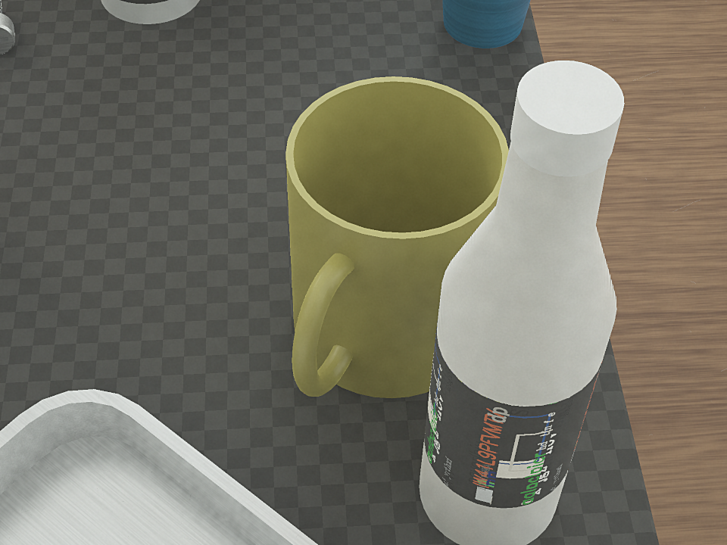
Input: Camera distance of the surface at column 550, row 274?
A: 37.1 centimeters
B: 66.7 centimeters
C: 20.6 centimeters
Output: A: 37.1 centimeters
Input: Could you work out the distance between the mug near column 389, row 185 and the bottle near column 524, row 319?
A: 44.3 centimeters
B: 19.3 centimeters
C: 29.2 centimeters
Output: B: 19.3 centimeters
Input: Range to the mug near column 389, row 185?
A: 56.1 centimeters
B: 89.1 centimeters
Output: A: 56.1 centimeters
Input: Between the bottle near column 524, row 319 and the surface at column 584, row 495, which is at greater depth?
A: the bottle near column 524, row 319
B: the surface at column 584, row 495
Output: B: the surface at column 584, row 495
